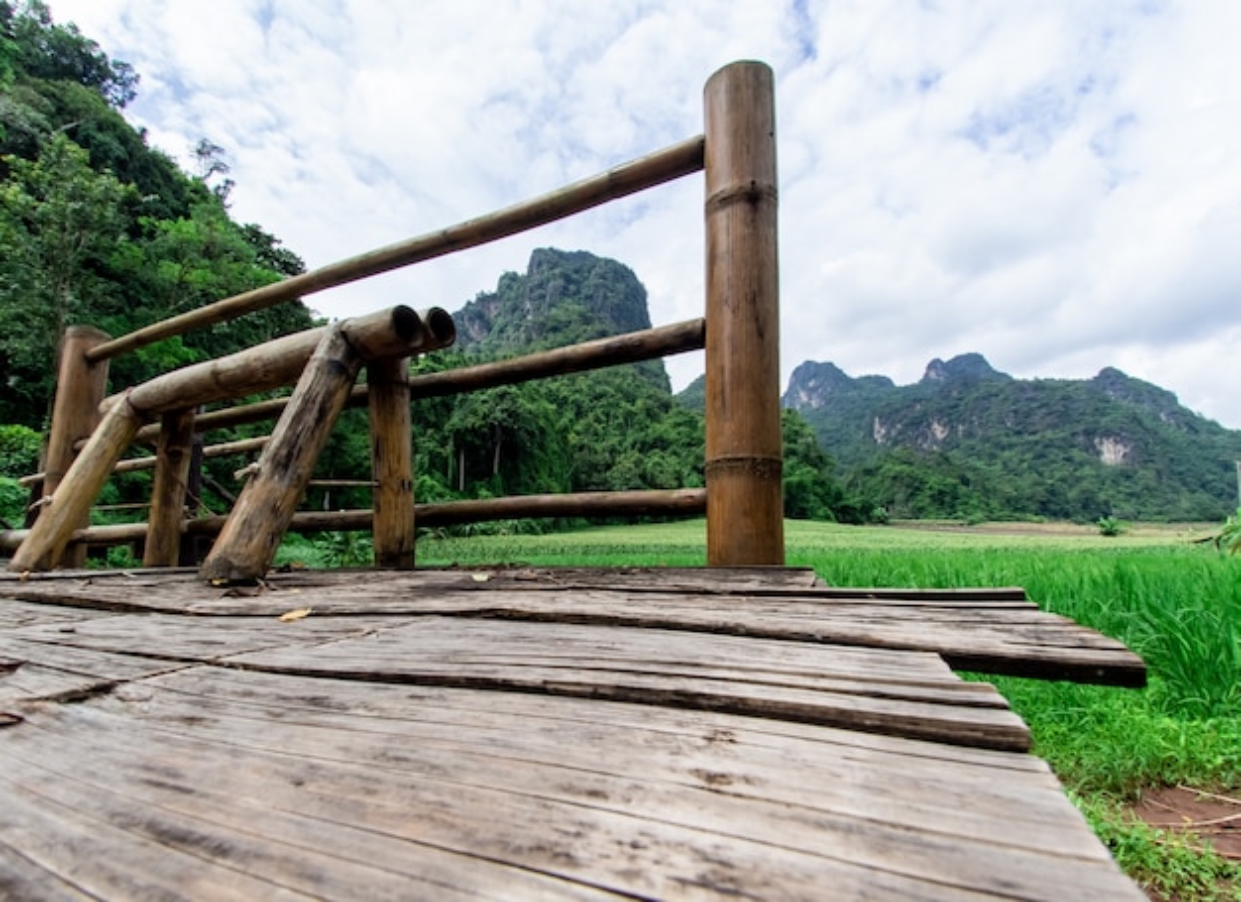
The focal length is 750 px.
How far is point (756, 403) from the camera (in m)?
1.216
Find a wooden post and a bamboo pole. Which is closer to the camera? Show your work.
Wooden post: pixel (744, 320), depth ≈ 123.0 cm
Bamboo pole: pixel (433, 244), depth ≈ 165.0 cm
Comparison: 123.0 < 165.0
Closer to the camera: wooden post
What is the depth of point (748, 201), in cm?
124.6
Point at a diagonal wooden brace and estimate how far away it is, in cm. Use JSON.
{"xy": [294, 454], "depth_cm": 125.2}
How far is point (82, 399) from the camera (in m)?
2.257
